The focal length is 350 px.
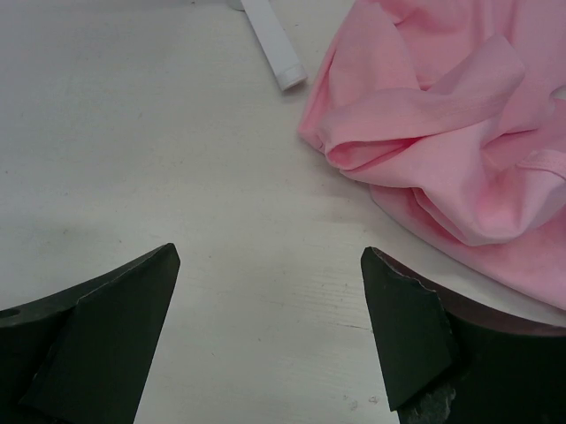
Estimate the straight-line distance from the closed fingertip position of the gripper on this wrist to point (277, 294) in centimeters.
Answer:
15.1

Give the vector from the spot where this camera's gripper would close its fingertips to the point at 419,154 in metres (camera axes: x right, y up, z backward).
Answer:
(0.102, 0.061, -0.092)

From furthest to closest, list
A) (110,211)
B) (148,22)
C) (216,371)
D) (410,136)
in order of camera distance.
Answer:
1. (148,22)
2. (110,211)
3. (216,371)
4. (410,136)

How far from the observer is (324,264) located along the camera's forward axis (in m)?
0.295

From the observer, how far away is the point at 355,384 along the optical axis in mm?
257

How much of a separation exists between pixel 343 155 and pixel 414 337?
0.195 meters

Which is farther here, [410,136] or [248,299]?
[248,299]

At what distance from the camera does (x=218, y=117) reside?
1.227 ft

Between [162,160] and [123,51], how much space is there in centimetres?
18.8

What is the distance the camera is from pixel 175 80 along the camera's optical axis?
1.333ft

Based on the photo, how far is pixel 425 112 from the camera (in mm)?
245

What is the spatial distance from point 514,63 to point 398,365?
233 millimetres

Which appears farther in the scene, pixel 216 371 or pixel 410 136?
pixel 216 371

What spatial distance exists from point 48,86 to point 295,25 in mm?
326

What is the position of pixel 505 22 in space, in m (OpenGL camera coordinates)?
(0.231, 0.203, -0.356)

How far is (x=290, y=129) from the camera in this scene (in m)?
0.352

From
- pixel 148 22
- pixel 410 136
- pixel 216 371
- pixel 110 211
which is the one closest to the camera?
pixel 410 136

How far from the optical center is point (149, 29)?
1.472ft

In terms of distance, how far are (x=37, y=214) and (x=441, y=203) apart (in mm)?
394

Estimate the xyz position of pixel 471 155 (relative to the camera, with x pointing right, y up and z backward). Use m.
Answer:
(0.127, 0.042, -0.231)

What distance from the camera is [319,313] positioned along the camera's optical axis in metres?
0.281

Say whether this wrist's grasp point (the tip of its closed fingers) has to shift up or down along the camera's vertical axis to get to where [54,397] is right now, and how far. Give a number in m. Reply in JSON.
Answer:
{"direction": "down", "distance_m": 0.021}

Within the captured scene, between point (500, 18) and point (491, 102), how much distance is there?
0.197 meters

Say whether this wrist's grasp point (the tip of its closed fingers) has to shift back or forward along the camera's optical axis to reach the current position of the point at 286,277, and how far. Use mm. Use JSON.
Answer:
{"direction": "forward", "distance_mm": 147}

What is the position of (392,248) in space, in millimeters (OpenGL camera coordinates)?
(91, -26, -290)

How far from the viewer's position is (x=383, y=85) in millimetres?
306

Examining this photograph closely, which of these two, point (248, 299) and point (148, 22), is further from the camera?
point (148, 22)
